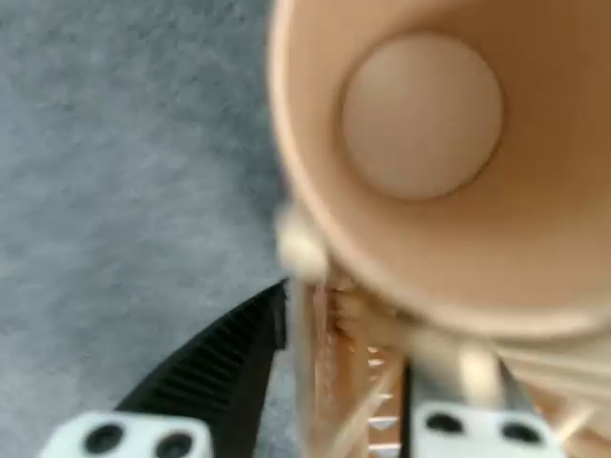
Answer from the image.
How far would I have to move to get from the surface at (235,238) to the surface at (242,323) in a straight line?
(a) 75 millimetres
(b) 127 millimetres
b
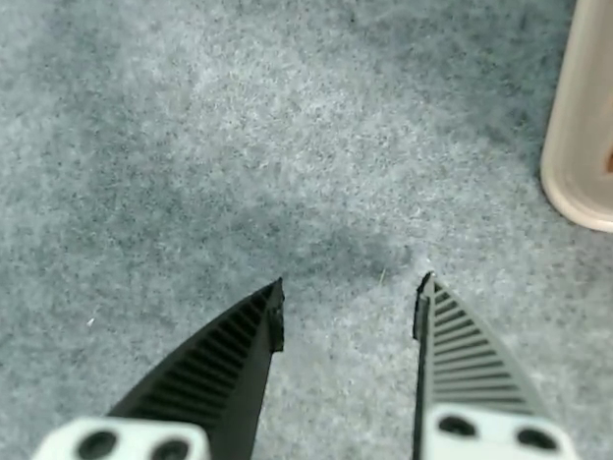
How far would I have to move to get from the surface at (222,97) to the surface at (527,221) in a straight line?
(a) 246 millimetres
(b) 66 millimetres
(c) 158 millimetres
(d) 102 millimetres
d
